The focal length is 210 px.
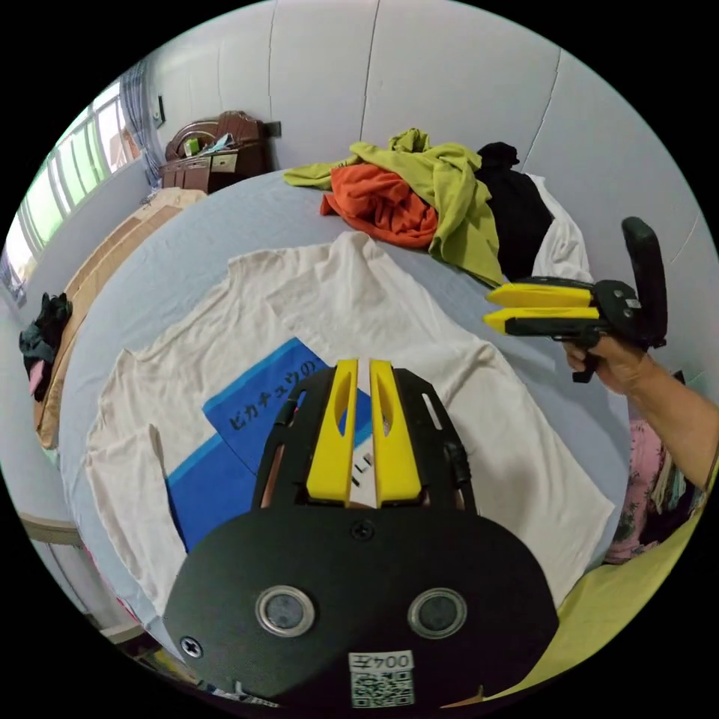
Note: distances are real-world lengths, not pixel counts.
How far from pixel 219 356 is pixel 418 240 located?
35.2 cm

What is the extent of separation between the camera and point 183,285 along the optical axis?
0.884 ft

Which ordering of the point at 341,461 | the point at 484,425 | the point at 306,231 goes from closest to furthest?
the point at 341,461 < the point at 484,425 < the point at 306,231

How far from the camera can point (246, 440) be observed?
195mm

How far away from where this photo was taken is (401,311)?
0.866ft

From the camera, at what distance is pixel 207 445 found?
0.610 feet

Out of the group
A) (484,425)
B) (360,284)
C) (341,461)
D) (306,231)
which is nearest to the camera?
(341,461)

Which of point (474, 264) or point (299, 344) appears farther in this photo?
point (474, 264)

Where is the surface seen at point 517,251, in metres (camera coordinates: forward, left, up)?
(0.301, -0.290, 0.218)

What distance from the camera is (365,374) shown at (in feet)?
0.771

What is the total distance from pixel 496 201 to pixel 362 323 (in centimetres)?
34.8

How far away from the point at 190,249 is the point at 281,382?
0.391 meters

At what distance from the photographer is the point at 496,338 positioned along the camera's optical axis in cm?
27.8

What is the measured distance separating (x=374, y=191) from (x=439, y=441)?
1.263 feet

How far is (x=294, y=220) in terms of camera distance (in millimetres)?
354

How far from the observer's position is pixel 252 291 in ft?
0.883

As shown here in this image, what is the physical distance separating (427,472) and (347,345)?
0.194 metres

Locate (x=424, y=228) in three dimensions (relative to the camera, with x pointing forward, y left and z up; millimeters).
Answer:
(309, -104, 237)

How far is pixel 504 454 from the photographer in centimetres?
20.8

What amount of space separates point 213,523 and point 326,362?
225mm

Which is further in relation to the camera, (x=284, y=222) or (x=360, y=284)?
(x=284, y=222)

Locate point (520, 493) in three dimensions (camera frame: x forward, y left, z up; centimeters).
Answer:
(18.9, -19.4, -15.7)

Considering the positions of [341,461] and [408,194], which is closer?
[341,461]
